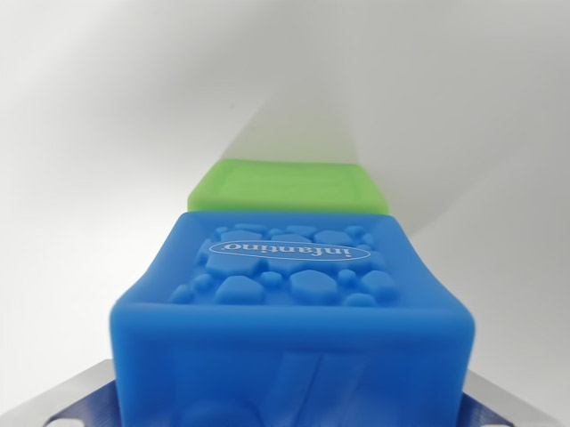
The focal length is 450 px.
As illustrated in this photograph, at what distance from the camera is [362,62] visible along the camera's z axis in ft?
0.513

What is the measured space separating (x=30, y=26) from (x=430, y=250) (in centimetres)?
16.4

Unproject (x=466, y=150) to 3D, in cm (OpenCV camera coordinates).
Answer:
(6.3, -2.3, 16.5)

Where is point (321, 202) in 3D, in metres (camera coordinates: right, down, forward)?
(0.008, -0.003, 0.123)

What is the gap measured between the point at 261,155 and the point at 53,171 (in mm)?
77

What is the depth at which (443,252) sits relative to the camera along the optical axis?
0.581 ft

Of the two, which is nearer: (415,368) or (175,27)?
(415,368)

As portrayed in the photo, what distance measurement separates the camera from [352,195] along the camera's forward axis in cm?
13.1

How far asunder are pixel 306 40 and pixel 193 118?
0.048 meters

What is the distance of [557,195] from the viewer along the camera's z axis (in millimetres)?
170

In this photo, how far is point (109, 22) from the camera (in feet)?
0.501

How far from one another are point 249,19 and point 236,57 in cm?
1.3

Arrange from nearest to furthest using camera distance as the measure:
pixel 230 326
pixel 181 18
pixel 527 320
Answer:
pixel 230 326 → pixel 181 18 → pixel 527 320

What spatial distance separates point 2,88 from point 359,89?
125mm

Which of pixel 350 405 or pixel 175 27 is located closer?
pixel 350 405

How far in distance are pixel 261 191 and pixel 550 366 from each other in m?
0.151

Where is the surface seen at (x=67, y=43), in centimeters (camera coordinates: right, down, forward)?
(-7.7, -5.9, 15.5)

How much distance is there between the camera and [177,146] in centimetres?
16.5

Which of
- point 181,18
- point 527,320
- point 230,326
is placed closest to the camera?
point 230,326

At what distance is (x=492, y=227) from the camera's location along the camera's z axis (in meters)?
0.174

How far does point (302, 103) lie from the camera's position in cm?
16.1

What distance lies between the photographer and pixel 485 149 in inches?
6.49
